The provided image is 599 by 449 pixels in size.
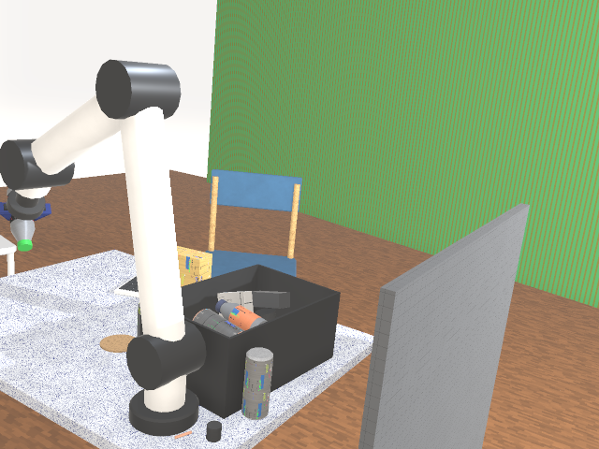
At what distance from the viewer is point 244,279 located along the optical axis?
151.9cm

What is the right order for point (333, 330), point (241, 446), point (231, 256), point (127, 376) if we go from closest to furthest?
point (241, 446), point (127, 376), point (333, 330), point (231, 256)

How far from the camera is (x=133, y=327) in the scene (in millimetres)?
1507

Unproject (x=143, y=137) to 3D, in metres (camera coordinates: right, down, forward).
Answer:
(-0.269, -0.149, 1.024)

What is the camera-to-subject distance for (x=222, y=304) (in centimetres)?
132.7

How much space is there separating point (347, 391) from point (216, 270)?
0.775m

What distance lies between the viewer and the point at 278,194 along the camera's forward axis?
2767 mm

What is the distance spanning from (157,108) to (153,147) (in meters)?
0.070

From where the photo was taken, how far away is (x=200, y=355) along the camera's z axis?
43.80 inches

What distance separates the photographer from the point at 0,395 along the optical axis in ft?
7.560

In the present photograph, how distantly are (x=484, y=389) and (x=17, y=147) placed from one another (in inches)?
44.06

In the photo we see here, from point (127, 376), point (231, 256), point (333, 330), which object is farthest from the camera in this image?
point (231, 256)

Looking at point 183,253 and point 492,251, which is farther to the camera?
point 183,253

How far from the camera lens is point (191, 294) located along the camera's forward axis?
1373 millimetres

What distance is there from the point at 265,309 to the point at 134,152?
1.788 ft

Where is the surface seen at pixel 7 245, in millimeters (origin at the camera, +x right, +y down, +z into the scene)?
(-1292, 93, 2620)

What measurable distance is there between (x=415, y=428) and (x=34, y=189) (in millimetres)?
878

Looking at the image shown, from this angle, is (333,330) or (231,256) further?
(231,256)

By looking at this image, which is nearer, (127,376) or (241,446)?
(241,446)

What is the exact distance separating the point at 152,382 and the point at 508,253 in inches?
30.05

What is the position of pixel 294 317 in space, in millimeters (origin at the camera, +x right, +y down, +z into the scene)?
(-11, 200, 1275)

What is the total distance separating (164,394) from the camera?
1089 millimetres

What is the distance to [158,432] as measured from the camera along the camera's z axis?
107.7cm
